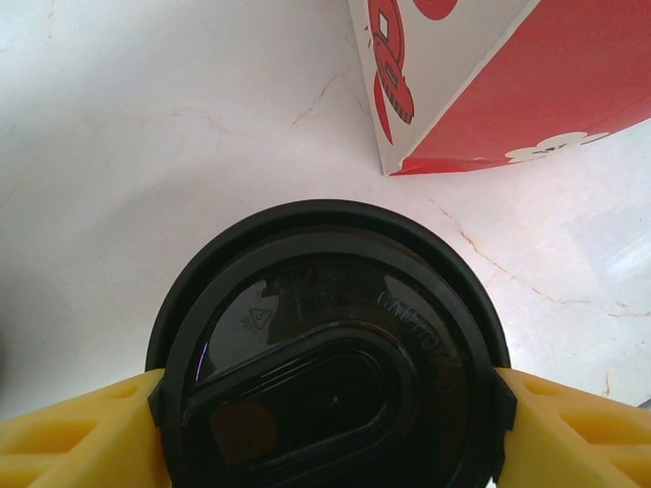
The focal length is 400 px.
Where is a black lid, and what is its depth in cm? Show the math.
Position in the image: (329, 341)
Endpoints: (150, 342), (505, 344)
Apparent size = √((505 - 150)² + (344 - 342)²) = 355 px
Physical size ≈ 8.5 cm
Distance = focal length × physical size / apparent size = 400 × 8.5 / 355 = 9.6 cm
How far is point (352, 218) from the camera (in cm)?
9.7
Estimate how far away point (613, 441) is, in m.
0.069
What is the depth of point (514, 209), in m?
0.210
